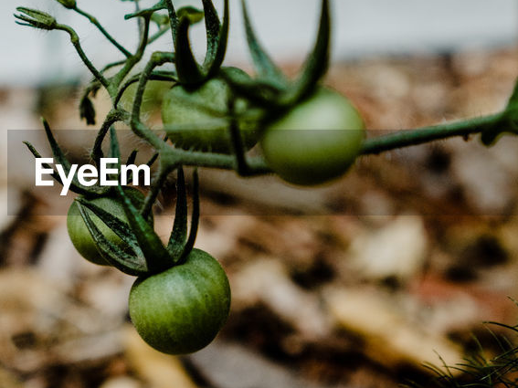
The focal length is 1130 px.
Could you tell me the width of the hairy green stem located at column 431, row 133 (centimeters)? Leave out the unit.
0.3
Could you tell me the width of the green tomato located at column 314, row 140 (centimeters)? Leave out the unit.
2.0
